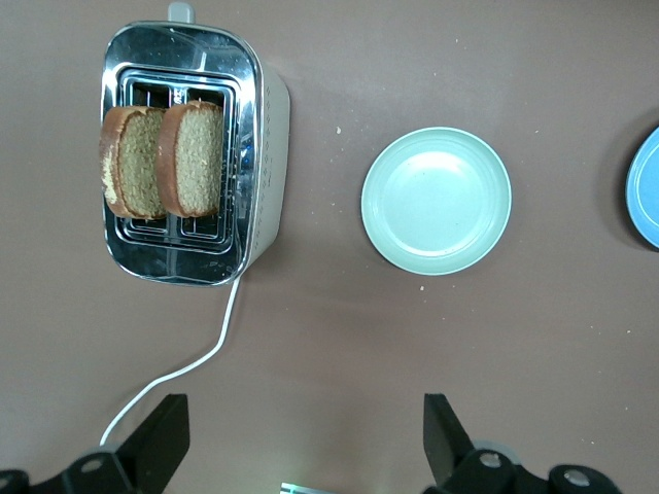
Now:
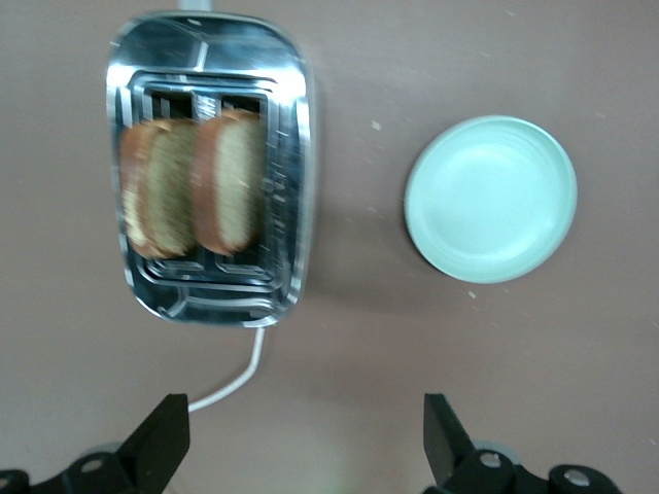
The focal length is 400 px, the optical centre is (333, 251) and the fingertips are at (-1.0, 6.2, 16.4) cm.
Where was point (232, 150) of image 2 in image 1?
[195, 132]
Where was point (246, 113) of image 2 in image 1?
[209, 104]
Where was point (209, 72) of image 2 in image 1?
[182, 70]
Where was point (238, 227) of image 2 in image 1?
[197, 197]
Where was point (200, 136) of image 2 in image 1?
[167, 118]
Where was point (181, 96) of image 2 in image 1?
[160, 89]
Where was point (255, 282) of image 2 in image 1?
[209, 245]
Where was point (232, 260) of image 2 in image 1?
[194, 229]
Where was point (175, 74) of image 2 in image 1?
[154, 70]
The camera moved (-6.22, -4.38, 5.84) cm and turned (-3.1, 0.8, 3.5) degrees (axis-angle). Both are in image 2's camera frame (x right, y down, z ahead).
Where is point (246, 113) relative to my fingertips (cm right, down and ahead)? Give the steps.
Same point in image 1: (209, 104)
Lens distortion: small
With the camera's turn undone = (209, 104) rotated by (3.1, -0.8, -3.5) degrees = (190, 86)
Shift in x = 190 − 246 = -56 px
Pixels from centre = 190 − 333 = -143 px
Depth = (focal length × move right − pixels from centre × move ahead) ÷ shift = (400 × (-6.22) − (-143) × 5.84) ÷ (-56) = (-2488 − (-835.12)) ÷ (-56) = -1652.88 ÷ (-56) = 29.5 cm
Right of the camera = (x − centre x) × depth ÷ focal length = (246 − 333) × 29.5 ÷ 400 = -6.4 cm
Down from the camera = (y − centre y) × depth ÷ focal length = (113 − 251) × 29.5 ÷ 400 = -10.2 cm
From the fingertips = (right, down, depth) − fingertips = (-6.4, -10.2, 29.5) − (-1.0, 6.2, 16.4) = (-5.4, -16.4, 13.1) cm
Would the fingertips close on that exact spot? no
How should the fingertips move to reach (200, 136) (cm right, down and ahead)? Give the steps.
Same point in image 1: (167, 118)
Lens distortion: small
With the camera's turn undone = (167, 118) rotated by (3.1, -0.8, -3.5) degrees = (148, 104)
Shift in x = 148 − 200 = -52 px
Pixels from centre = 148 − 333 = -185 px
Depth = (focal length × move right − pixels from centre × move ahead) ÷ shift = (400 × (-6.22) − (-185) × 5.84) ÷ (-52) = (-2488 − (-1080.4)) ÷ (-52) = -1407.6 ÷ (-52) = 27.1 cm
Right of the camera = (x − centre x) × depth ÷ focal length = (200 − 333) × 27.1 ÷ 400 = -9.0 cm
Down from the camera = (y − centre y) × depth ÷ focal length = (136 − 251) × 27.1 ÷ 400 = -7.8 cm
From the fingertips = (right, down, depth) − fingertips = (-9.0, -7.8, 27.1) − (-1.0, 6.2, 16.4) = (-8.0, -14.0, 10.7) cm
Would the fingertips close on that exact spot? no
